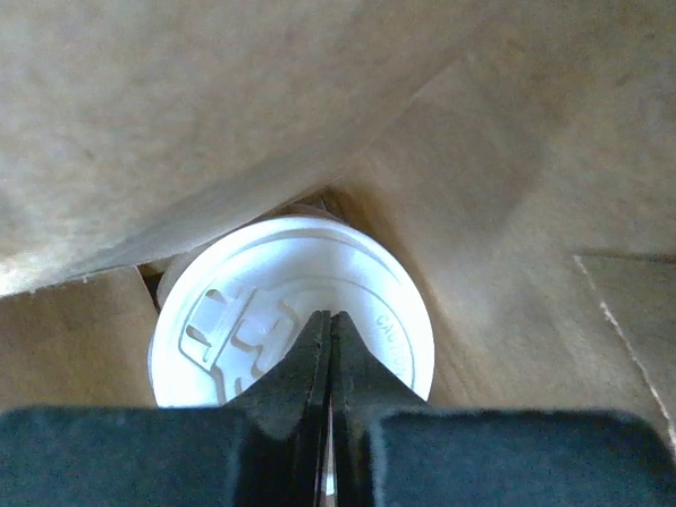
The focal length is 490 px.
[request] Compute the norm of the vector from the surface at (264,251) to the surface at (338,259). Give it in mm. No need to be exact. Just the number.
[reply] 22
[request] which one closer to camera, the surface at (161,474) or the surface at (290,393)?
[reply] surface at (161,474)
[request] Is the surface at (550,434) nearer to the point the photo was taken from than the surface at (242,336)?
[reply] Yes
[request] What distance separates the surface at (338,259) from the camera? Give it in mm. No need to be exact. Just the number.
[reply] 144
